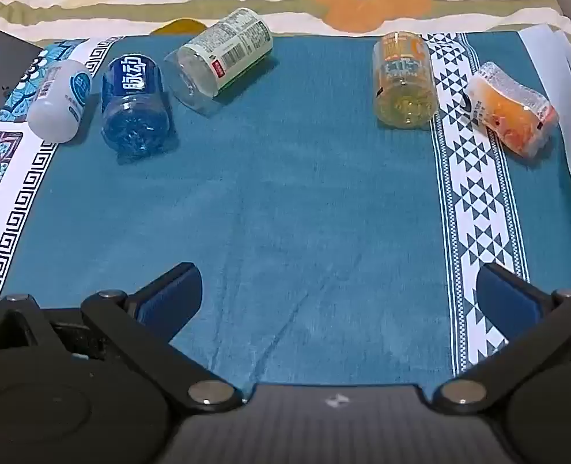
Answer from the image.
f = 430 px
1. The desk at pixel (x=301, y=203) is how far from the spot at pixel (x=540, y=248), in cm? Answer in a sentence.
The 3D distance between the spot at pixel (x=540, y=248) and the desk at pixel (x=301, y=203) comes to 21.0 cm.
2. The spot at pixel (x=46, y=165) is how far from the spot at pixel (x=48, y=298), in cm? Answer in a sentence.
The 3D distance between the spot at pixel (x=48, y=298) and the spot at pixel (x=46, y=165) comes to 15.4 cm.
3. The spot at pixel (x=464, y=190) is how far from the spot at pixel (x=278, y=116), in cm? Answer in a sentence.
The 3D distance between the spot at pixel (x=278, y=116) and the spot at pixel (x=464, y=190) comes to 19.2 cm.
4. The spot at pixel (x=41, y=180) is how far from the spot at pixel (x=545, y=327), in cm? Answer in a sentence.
The 3D distance between the spot at pixel (x=545, y=327) and the spot at pixel (x=41, y=180) comes to 45.6 cm.
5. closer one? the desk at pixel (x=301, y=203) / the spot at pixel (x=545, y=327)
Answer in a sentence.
Between the desk at pixel (x=301, y=203) and the spot at pixel (x=545, y=327), the one more in the foreground is the spot at pixel (x=545, y=327).
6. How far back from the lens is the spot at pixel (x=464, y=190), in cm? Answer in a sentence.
The camera sees the spot at pixel (x=464, y=190) at a depth of 35.4 cm.
